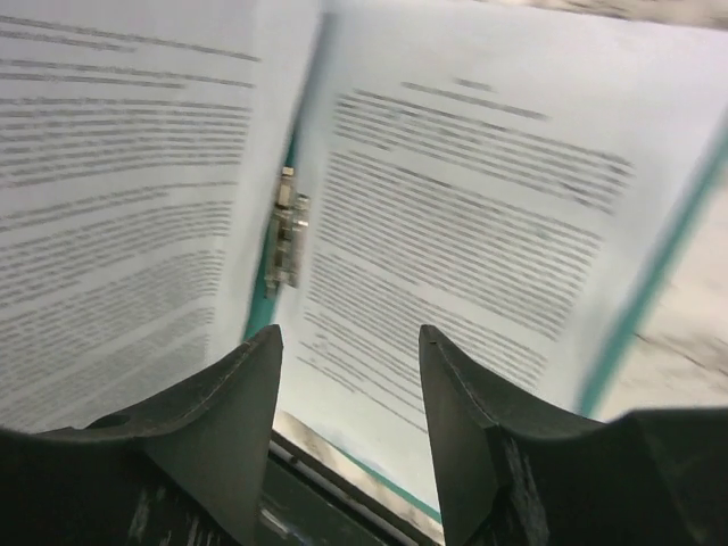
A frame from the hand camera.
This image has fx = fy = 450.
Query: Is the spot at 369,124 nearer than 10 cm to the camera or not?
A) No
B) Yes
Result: A
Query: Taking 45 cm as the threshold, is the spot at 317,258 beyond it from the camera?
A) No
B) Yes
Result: A
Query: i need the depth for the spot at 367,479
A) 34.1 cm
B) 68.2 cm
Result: A
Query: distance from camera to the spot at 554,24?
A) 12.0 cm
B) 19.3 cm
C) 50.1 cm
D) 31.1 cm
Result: B
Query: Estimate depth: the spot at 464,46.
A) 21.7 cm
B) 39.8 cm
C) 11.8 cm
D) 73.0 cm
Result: A
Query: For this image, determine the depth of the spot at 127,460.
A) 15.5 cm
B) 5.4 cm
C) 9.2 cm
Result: B
